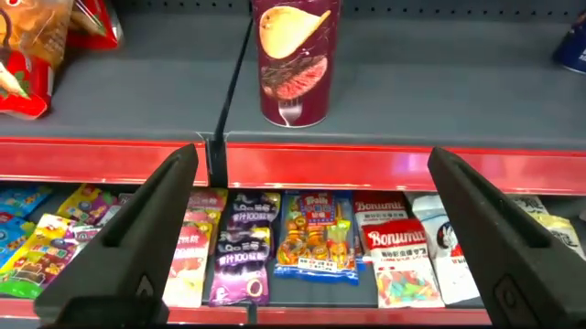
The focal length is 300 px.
<question>So how far away from us is pixel x=15, y=280 in this picture? Round it. Tell me briefly.</question>
<answer>I'd say 0.58 metres.</answer>
<question>Where along the depth axis is pixel x=385, y=159, counting from the camera? Round it. Tell me briefly.</question>
<answer>Around 0.25 metres.</answer>
<question>does pixel x=482, y=201 exceed 0.06 metres in distance from the camera
Return a boolean.</question>
<answer>True</answer>
<question>Kindly provide the distance between pixel x=15, y=280 and pixel x=385, y=159. Round it. Tell me briefly.</question>
<answer>Just about 0.73 metres.</answer>
<question>Where along the depth axis is pixel x=339, y=159, counting from the camera? Round it. Tell me briefly.</question>
<answer>0.25 metres or so.</answer>
<question>Determine whether pixel x=280, y=23 or pixel x=561, y=120 is closer to the camera. Tell me briefly.</question>
<answer>I'd say pixel x=280, y=23.</answer>
<question>Tell me if pixel x=384, y=82 is beyond 0.2 metres from the camera. Return a boolean.</question>
<answer>True</answer>
<question>Find the real distance, not the image one, between pixel x=339, y=159 and pixel x=482, y=201. Round it. Tell me briefly.</question>
<answer>Just about 0.16 metres.</answer>
